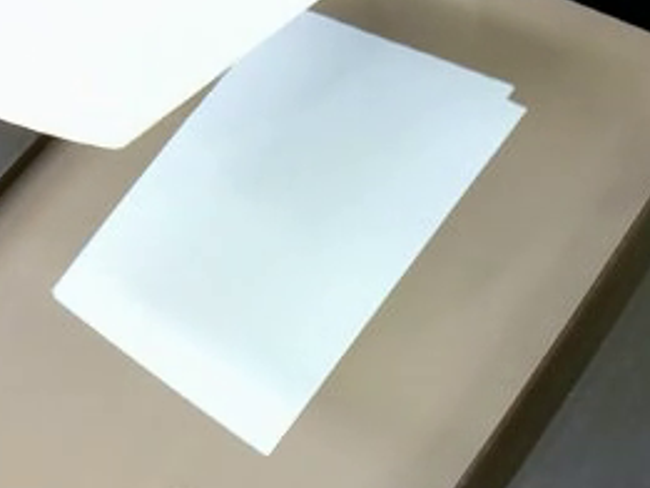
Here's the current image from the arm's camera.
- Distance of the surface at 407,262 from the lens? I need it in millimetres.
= 574
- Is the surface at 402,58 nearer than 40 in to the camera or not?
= Yes
